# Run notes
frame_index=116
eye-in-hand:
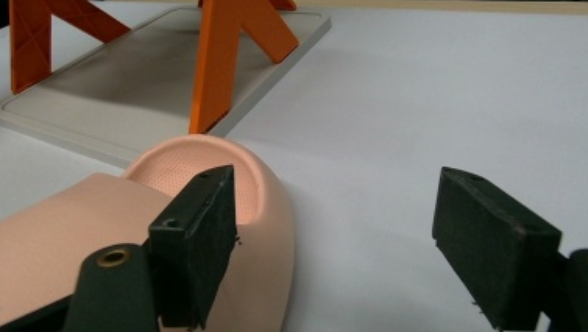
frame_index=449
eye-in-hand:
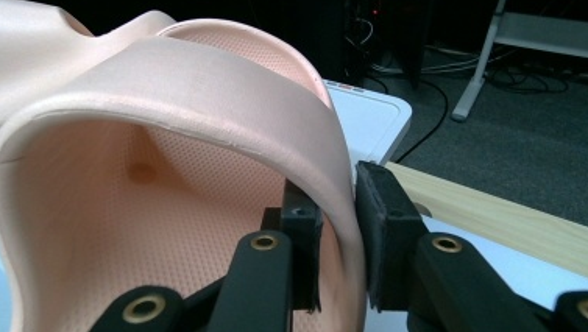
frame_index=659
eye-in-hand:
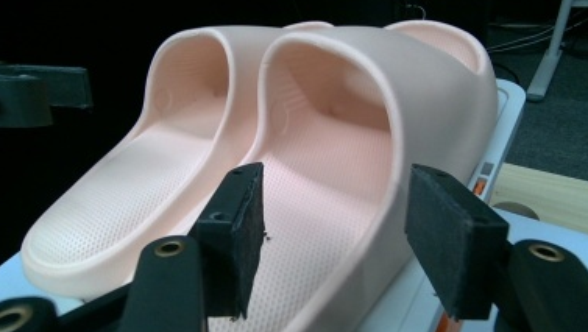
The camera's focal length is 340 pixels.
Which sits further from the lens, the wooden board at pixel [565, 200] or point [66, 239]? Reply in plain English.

Of point [66, 239] and the wooden board at pixel [565, 200], the one farther from the camera is the wooden board at pixel [565, 200].

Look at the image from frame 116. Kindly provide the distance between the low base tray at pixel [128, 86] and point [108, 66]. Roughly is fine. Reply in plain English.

The actual distance between the low base tray at pixel [128, 86] and point [108, 66] is close to 6cm.

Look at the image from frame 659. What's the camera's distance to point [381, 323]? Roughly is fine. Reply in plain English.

The distance between the camera and point [381, 323] comes out to 13cm.

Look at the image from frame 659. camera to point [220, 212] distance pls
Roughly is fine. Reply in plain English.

As far as I can tell, point [220, 212] is 7cm from the camera.

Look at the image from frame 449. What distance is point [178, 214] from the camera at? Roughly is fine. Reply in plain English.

Point [178, 214] lies at roughly 17cm from the camera.

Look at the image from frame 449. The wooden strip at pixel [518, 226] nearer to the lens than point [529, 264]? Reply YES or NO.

NO

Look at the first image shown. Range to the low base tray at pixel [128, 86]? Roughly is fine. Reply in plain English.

The low base tray at pixel [128, 86] sits 31cm from the camera.

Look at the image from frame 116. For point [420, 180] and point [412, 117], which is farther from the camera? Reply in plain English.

Between point [420, 180] and point [412, 117], the object deeper in the scene is point [412, 117].

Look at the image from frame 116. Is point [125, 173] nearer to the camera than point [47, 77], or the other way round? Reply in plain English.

Between point [125, 173] and point [47, 77], the nearer to the camera turns out to be point [125, 173].

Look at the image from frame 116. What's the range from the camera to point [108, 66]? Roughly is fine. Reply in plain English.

The camera sees point [108, 66] at a depth of 35cm.

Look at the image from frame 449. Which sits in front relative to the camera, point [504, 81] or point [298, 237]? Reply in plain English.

Point [504, 81] and point [298, 237] differ in depth, and the closer of them is point [298, 237].

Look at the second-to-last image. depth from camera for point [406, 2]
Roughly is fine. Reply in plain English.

From the lens, point [406, 2] is about 157cm away.

